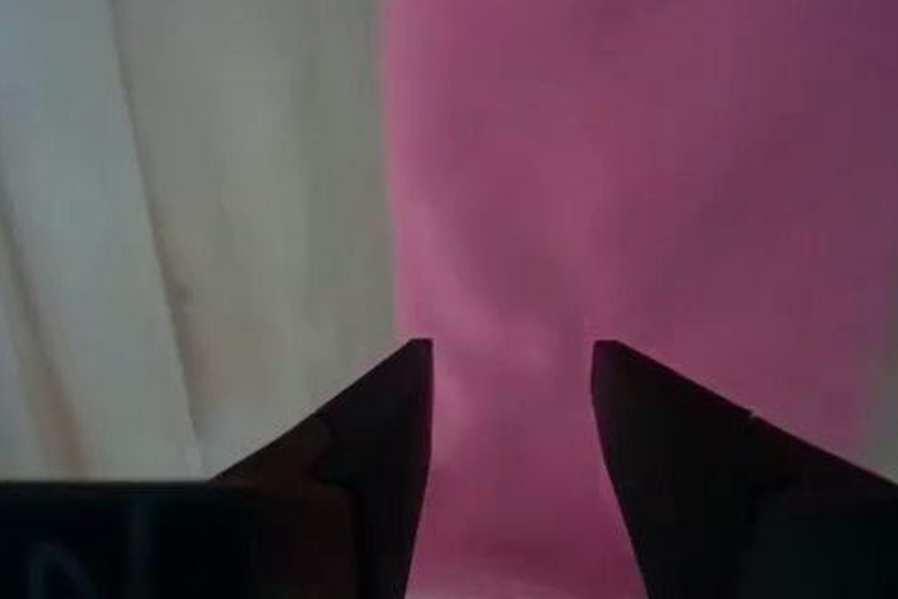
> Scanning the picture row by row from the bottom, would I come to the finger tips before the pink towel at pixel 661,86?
Yep.
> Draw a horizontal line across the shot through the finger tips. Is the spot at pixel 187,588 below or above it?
Below.
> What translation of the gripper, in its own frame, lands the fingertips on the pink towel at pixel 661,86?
3.2 cm right, 4.9 cm up, 4.1 cm forward.
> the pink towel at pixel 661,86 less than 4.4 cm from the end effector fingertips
Nope.
